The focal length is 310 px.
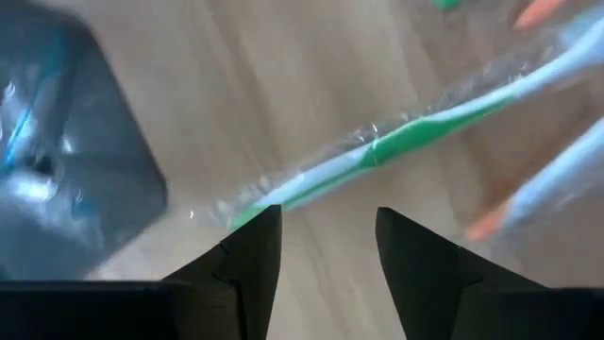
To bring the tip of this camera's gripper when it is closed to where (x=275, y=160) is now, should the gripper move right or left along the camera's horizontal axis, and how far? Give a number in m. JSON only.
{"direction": "left", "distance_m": 0.024}

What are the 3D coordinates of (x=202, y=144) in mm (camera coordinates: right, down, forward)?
(-53, -15, 159)

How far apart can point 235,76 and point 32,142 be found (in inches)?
5.45

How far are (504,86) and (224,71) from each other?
0.389ft

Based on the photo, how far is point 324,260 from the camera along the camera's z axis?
0.518 ft

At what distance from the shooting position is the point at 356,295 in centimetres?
15.9

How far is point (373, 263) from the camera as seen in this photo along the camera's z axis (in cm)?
15.1

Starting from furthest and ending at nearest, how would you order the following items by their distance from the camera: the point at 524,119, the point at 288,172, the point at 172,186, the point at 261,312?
the point at 172,186, the point at 288,172, the point at 524,119, the point at 261,312

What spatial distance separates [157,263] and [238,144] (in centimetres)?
10.0

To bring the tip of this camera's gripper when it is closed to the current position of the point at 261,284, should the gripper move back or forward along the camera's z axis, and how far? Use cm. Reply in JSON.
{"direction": "back", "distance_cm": 3.6}

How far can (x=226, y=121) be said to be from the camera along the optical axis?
5.96 inches

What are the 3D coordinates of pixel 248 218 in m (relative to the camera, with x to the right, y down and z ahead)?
(-0.029, 0.024, 0.161)

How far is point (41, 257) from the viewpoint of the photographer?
8.25 inches

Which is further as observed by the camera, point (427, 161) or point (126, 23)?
point (126, 23)

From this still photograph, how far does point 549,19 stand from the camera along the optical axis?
106 mm

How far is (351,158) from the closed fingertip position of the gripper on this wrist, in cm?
4.0

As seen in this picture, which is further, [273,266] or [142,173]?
[142,173]

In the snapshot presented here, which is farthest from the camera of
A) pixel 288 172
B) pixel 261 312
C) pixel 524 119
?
pixel 288 172

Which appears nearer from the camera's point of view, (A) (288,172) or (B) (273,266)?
(B) (273,266)

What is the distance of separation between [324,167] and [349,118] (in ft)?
0.084

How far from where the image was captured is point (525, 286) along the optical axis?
0.187 feet

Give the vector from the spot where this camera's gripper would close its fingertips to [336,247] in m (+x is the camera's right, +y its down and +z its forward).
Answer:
(0.006, 0.019, 0.045)

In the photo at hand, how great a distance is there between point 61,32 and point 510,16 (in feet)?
0.680

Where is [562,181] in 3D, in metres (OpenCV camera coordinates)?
(0.102, 0.003, 0.119)

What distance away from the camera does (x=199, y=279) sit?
0.059 metres

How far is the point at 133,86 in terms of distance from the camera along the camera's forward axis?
16.0 centimetres

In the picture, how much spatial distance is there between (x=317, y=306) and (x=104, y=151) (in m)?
0.151
